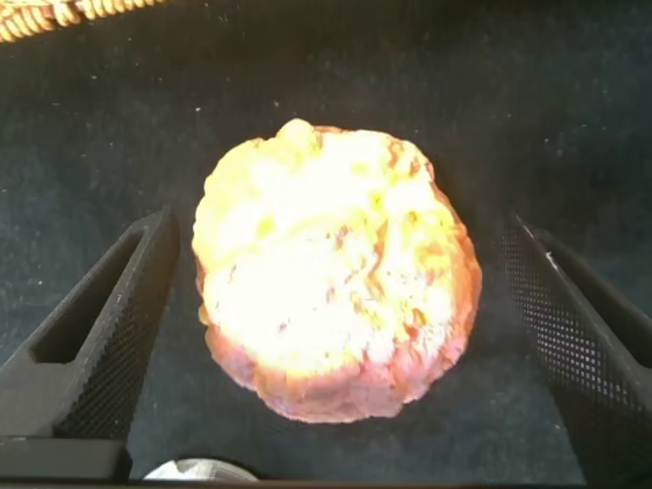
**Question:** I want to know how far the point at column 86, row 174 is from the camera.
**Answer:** Around 13.1 centimeters

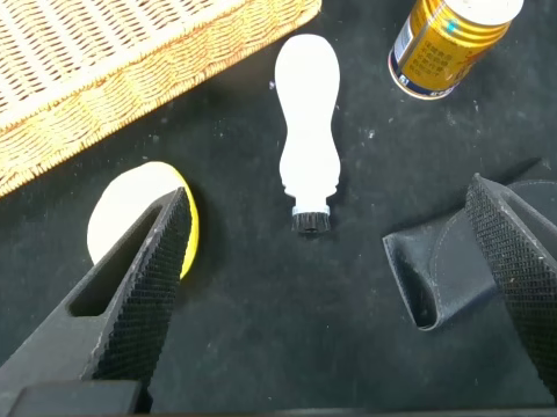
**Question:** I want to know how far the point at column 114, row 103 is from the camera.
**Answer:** Around 26.6 centimeters

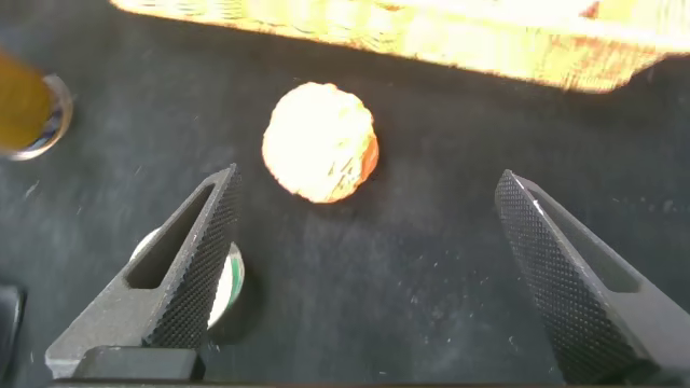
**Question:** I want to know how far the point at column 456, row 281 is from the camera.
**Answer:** Around 24.6 centimeters

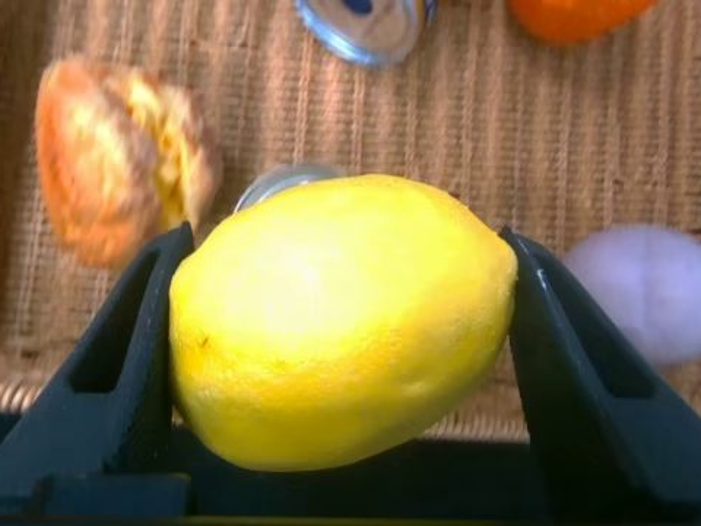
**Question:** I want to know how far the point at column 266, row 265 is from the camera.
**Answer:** Around 9.0 centimeters

